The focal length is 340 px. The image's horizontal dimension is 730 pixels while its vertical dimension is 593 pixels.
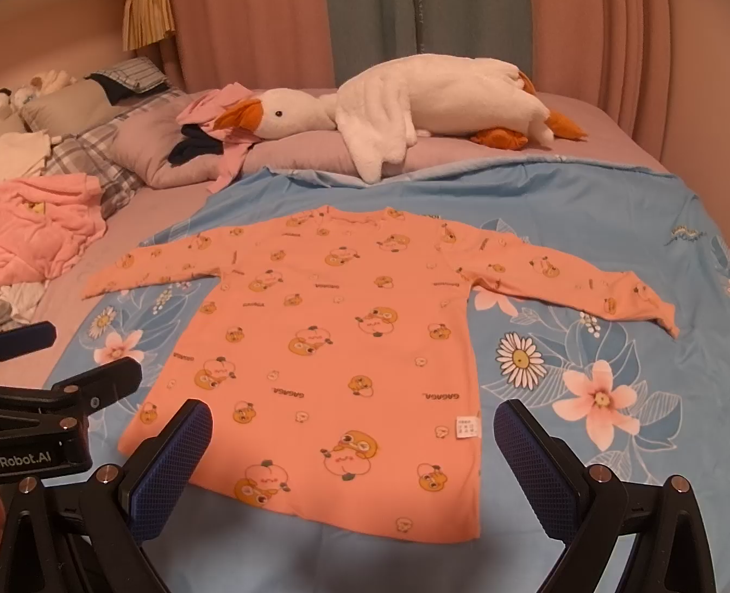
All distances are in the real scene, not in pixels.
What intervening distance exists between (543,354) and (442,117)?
54.8cm

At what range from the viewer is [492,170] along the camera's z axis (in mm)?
568

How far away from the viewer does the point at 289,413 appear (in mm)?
297

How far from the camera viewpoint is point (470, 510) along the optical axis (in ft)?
0.709

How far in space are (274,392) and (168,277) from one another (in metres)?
0.304

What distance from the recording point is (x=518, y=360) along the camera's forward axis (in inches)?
12.74

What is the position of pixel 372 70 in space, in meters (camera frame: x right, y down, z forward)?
(0.022, -0.522, 0.643)

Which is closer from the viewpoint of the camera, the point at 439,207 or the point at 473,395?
the point at 473,395

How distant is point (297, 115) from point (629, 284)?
762mm

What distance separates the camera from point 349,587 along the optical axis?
177 mm

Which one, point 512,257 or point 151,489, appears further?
point 512,257

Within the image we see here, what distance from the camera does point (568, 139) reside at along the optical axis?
0.707m

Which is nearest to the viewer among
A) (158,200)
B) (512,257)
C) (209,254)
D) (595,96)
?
(512,257)

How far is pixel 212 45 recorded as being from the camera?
1108mm

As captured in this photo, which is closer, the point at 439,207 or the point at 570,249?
the point at 570,249

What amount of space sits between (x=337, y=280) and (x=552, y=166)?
1.561ft

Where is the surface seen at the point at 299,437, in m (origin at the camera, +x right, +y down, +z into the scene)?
(-0.059, 0.127, 0.278)

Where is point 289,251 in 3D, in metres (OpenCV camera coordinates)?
(-0.115, -0.069, 0.499)

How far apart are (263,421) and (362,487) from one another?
0.374 ft

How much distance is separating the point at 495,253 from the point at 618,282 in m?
0.197

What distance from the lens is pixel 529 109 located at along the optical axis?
0.572 m

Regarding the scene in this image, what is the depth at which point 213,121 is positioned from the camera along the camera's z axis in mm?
715

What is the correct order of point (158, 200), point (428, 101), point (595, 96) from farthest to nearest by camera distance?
point (595, 96) → point (158, 200) → point (428, 101)
